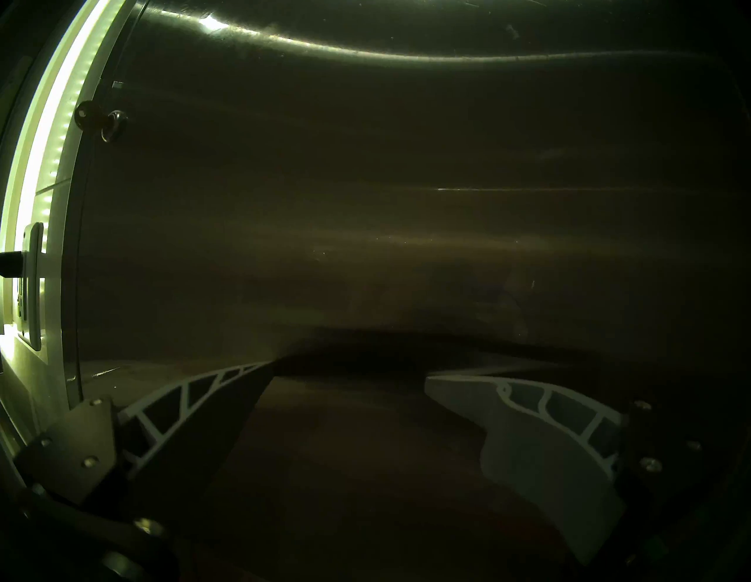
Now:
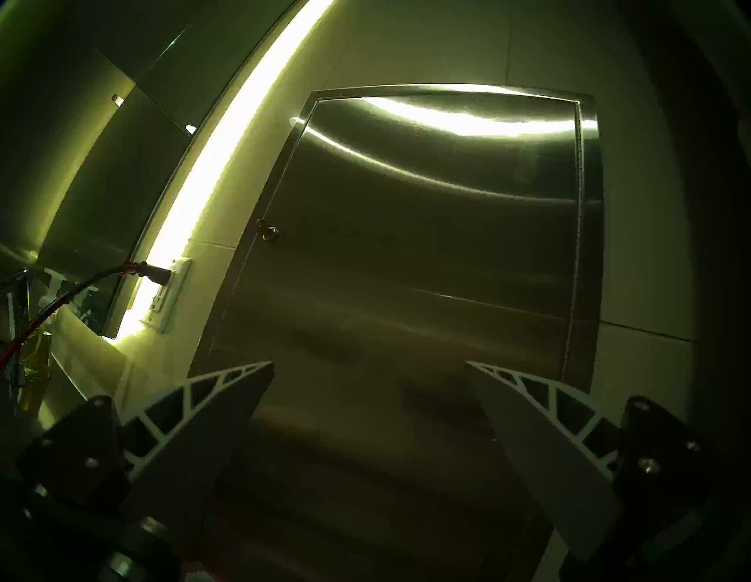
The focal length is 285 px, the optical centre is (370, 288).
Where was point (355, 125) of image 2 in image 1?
out of view
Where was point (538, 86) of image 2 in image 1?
out of view
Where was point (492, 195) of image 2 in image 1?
out of view
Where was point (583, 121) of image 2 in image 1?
out of view
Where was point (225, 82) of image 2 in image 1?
out of view
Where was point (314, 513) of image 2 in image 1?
out of view
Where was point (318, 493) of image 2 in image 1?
out of view
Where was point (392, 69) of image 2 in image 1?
out of view
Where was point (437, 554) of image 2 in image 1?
out of view
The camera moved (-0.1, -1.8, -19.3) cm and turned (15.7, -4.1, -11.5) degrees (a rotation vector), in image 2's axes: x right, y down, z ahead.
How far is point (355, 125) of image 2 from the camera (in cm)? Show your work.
Same point in image 1: out of view, so can't triangulate
Estimated depth ≈ 39.8 cm
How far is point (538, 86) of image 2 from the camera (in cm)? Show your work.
Same point in image 1: out of view, so can't triangulate
Estimated depth ≈ 34.0 cm
